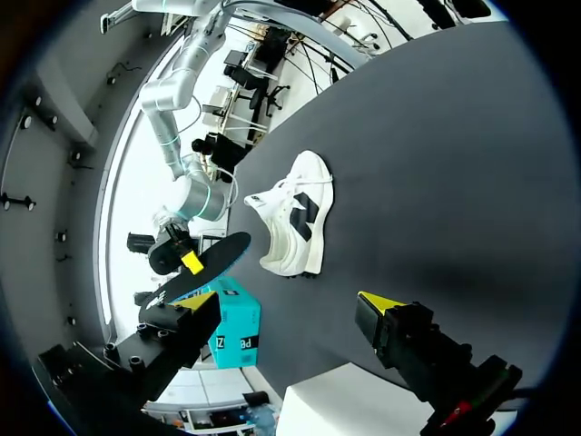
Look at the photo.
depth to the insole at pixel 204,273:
28.0cm
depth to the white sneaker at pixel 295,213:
38.1cm
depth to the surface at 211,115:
303.7cm
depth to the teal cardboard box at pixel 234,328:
56.8cm
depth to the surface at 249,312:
59.9cm
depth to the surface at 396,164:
27.8cm
